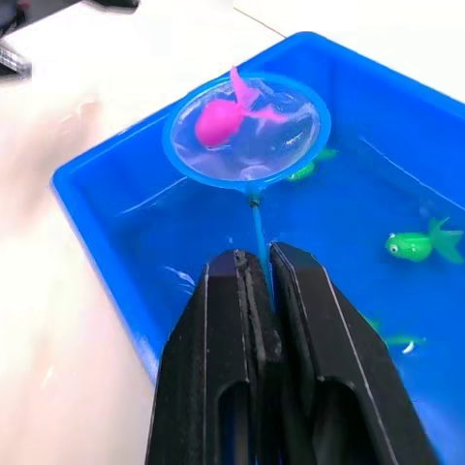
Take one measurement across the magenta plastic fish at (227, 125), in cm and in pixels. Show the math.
Actual span ~ 3.6 cm
Edge pixels: (206, 147), (259, 93)
Span in pixels = sqrt((259 - 206)**2 + (147 - 93)**2) = 76 px
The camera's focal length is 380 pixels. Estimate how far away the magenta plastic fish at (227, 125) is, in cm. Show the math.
Distance from the camera = focal length * actual span / span in pixels = 380 * 3.6 / 76 = 18.0 cm
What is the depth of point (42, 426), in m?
0.217
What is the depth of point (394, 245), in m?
0.206
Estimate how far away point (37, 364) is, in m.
0.240
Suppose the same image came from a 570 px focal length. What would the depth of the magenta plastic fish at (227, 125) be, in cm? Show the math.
Distance from the camera = focal length * actual span / span in pixels = 570 * 3.6 / 76 = 27.0 cm
